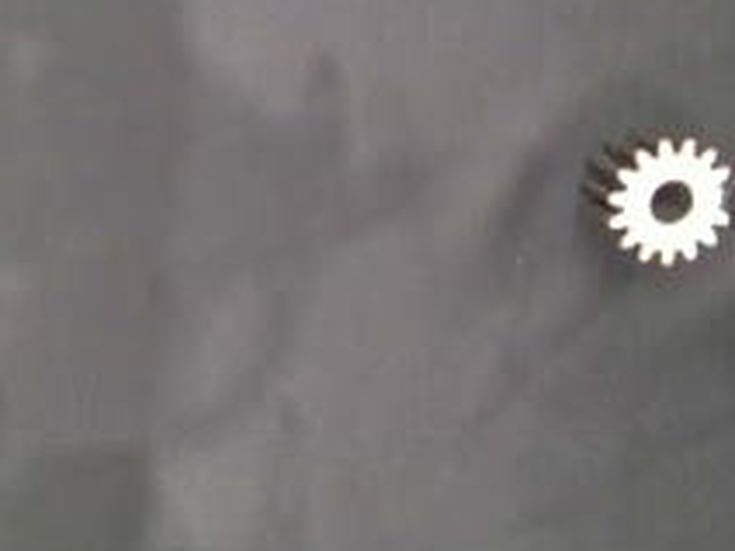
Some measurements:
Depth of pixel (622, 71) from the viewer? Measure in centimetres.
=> 39.2 cm
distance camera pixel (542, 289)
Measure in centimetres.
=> 40.9 cm
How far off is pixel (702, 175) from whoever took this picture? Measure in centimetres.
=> 38.2 cm
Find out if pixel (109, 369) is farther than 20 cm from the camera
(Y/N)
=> Y
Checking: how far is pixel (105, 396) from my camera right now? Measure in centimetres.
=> 38.8 cm
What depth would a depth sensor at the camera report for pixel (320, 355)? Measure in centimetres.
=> 40.0 cm
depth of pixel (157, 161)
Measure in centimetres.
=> 36.8 cm
